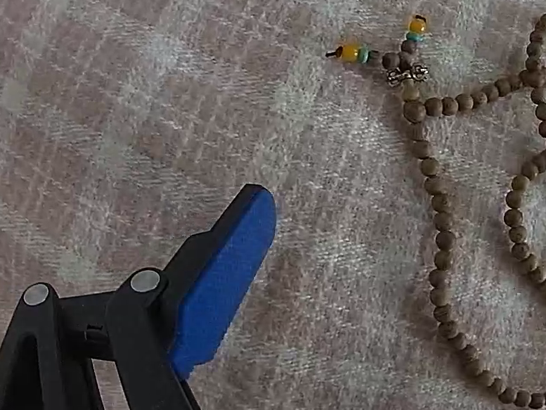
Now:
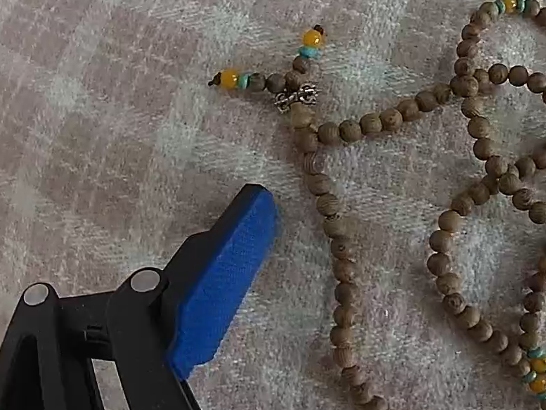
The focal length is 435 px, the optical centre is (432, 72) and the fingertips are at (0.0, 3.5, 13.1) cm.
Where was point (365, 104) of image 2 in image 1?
[456, 86]
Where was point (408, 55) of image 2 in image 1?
[488, 49]
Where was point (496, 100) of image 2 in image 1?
out of view
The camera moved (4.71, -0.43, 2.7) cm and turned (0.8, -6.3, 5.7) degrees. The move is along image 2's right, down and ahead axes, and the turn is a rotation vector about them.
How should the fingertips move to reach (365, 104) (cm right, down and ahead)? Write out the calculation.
Match in image 1: (456, 86)
Lens distortion: small
Corrected for the turn = (456, 86) rotated by (-0.8, 6.3, -5.7) degrees = (506, 87)
Shift in x = 506 − 365 = 141 px
Pixels from centre = 506 − 432 = 74 px
Depth = (focal length × move right − pixels from centre × move ahead) / shift = (435 × 4.71 − 74 × 2.7) / 141 = (2048.85 − 199.8) / 141 = 1849.05 / 141 = 13.1 cm
Right of the camera = (x − centre x) × depth / focal length = (365 − 432) × 13.1 / 435 = -2.0 cm
Down from the camera = (y − centre y) × depth / focal length = (104 − 72) × 13.1 / 435 = 1.0 cm
Offset = (right, down, depth) − fingertips = (-2.0, 1.0, 13.1) − (0.0, 3.5, 13.1) = (-2.0, -2.5, 0.0) cm
Between the fingers? no
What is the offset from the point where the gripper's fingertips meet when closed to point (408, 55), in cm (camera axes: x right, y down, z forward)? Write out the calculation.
Match in image 1: (488, 49)
Lens distortion: small
Corrected for the turn = (488, 49) rotated by (-0.8, 6.3, -5.7) degrees = (535, 47)
Shift in x = 535 − 408 = 127 px
Pixels from centre = 535 − 432 = 103 px
Depth = (focal length × move right − pixels from centre × move ahead) / shift = (435 × 4.71 − 103 × 2.7) / 127 = (2048.85 − 278.1) / 127 = 1770.75 / 127 = 13.9 cm
Right of the camera = (x − centre x) × depth / focal length = (408 − 432) × 13.9 / 435 = -0.8 cm
Down from the camera = (y − centre y) × depth / focal length = (55 − 72) × 13.9 / 435 = -0.5 cm
Offset = (right, down, depth) − fingertips = (-0.8, -0.5, 13.9) − (0.0, 3.5, 13.1) = (-0.8, -4.0, 0.8) cm
Between the fingers? no
